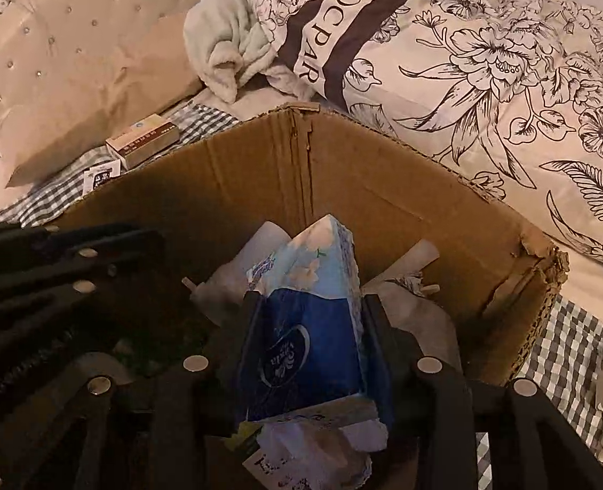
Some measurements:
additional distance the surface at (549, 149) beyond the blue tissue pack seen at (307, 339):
6.6 in
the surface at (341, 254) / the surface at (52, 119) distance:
21.1 in
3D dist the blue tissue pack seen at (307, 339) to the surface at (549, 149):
13.3 in
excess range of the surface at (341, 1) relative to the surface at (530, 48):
2.8 in
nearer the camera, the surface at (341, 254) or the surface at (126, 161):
The surface at (341, 254)
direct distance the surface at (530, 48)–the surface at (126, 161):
22.4 in
